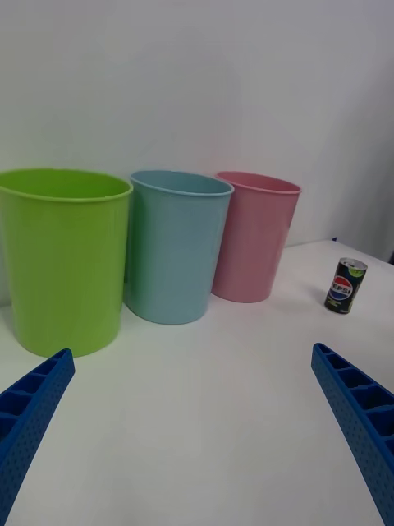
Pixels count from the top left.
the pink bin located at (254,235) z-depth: 0.567 metres
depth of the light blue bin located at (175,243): 0.464 metres
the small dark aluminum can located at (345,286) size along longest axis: 0.114 metres
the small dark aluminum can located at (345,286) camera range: 0.619 metres
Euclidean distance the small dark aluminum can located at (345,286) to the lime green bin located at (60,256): 0.514 metres
